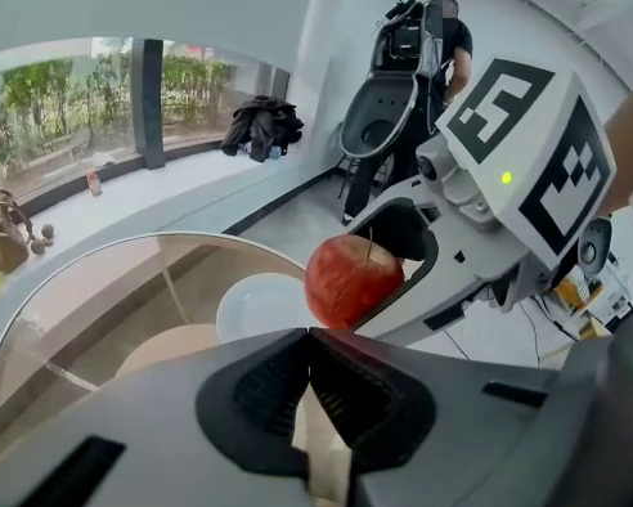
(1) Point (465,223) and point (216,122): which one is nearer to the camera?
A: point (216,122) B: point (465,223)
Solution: B
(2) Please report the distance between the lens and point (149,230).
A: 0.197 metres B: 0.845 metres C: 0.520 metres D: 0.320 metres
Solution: C
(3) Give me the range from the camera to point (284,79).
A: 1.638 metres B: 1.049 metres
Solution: B
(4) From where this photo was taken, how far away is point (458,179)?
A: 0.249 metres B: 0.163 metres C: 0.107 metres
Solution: C
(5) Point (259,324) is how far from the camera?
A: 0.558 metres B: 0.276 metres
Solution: B
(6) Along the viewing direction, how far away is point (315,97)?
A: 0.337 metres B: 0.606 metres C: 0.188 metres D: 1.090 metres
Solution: D
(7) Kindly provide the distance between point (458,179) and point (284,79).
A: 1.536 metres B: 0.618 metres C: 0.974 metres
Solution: A
